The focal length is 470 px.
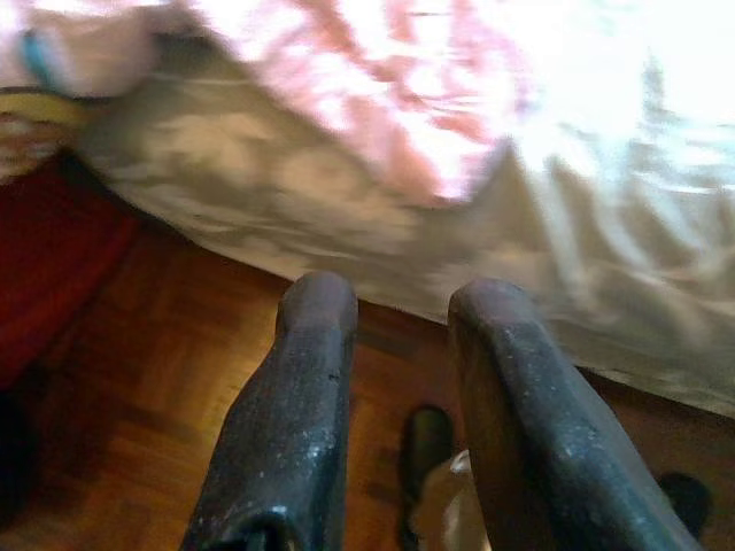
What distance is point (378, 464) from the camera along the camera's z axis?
2.228 ft

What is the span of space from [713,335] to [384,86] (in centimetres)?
29.8

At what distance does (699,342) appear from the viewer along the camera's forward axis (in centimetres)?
35.0

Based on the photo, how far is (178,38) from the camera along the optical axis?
29.0 cm

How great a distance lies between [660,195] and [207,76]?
316 mm

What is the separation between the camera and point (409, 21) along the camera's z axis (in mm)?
293

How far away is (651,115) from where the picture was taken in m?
0.29

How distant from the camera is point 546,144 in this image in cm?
29.4

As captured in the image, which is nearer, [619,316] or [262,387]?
[262,387]

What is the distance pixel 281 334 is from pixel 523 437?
40mm

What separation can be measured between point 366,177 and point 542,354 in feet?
0.92

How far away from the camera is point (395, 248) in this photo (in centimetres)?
39.9

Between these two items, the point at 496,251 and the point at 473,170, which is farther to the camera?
the point at 496,251

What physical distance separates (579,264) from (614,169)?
6.8 centimetres

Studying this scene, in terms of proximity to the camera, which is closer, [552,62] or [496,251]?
[552,62]

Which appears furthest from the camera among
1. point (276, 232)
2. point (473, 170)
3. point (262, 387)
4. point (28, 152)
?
point (276, 232)

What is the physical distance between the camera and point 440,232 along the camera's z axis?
1.152 ft

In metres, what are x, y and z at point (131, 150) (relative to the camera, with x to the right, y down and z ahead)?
(-0.198, -0.105, 0.384)

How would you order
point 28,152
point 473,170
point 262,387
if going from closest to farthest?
point 262,387
point 473,170
point 28,152

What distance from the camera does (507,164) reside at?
0.986 ft

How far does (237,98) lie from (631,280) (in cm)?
30.8

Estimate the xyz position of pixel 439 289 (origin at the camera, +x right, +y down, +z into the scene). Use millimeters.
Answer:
(68, 13, 438)

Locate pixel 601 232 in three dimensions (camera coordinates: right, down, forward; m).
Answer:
(0.156, -0.029, 0.306)
